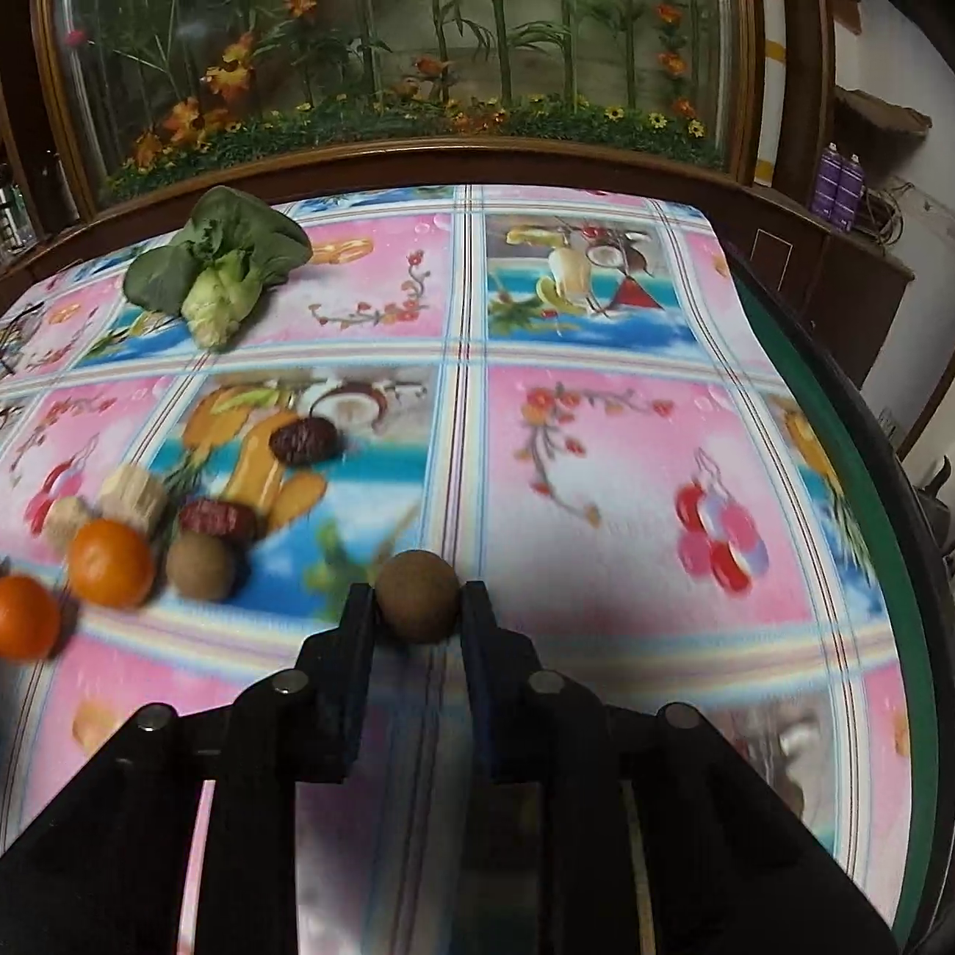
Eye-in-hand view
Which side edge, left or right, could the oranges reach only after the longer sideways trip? right
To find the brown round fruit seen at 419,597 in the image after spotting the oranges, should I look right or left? right
